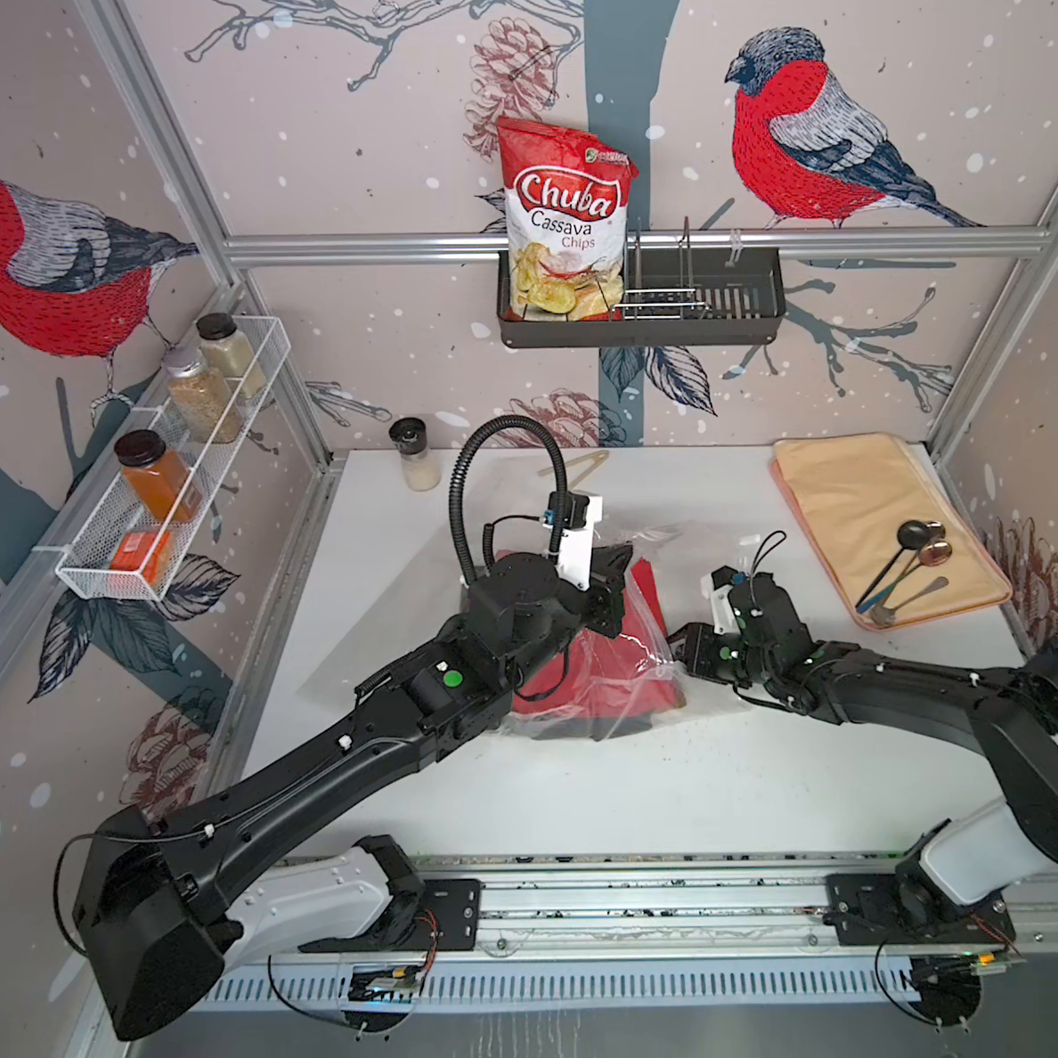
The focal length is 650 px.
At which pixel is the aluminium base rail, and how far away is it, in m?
(671, 932), 0.735 m
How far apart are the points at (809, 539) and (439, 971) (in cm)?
79.6
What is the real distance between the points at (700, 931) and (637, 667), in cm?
30.5
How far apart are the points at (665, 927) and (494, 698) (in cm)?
41.6
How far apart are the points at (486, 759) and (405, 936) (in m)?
0.21
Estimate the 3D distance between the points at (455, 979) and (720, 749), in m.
0.41
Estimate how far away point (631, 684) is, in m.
0.76
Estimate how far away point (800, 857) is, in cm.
81.0
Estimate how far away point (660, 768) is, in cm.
86.1
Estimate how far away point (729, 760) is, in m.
0.87
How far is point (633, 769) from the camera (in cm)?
86.3
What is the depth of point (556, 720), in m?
0.81
